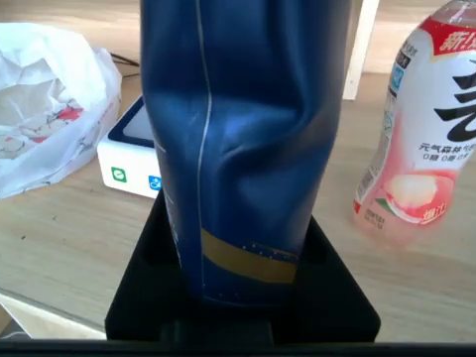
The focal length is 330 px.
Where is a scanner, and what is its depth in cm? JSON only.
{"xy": [132, 158], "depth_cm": 31.9}
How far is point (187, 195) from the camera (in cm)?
5.9
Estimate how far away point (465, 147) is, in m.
0.20
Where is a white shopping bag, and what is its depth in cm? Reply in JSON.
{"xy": [3, 99], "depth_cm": 55.1}
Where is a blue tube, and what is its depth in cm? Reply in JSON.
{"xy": [245, 139], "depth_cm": 5.0}
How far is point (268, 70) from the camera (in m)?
0.05
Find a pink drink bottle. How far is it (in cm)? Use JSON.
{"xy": [428, 129], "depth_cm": 20.0}
